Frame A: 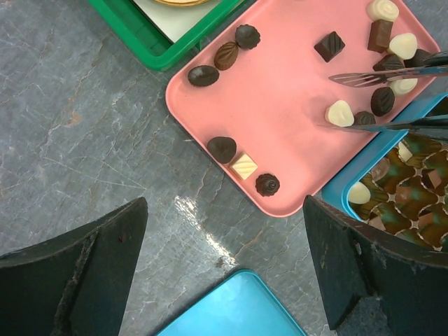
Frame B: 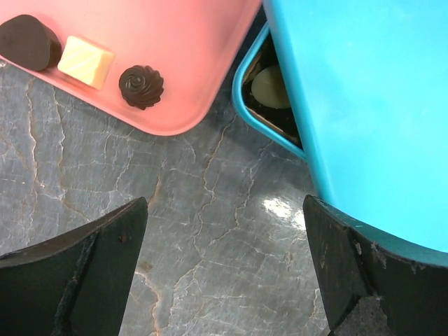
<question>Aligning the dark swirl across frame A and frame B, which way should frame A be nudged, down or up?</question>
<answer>up</answer>
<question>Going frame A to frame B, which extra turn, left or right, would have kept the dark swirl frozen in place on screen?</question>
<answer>left</answer>
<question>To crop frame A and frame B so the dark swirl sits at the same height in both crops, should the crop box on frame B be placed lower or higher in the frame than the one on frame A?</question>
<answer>higher</answer>
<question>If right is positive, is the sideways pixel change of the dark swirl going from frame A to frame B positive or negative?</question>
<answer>negative</answer>
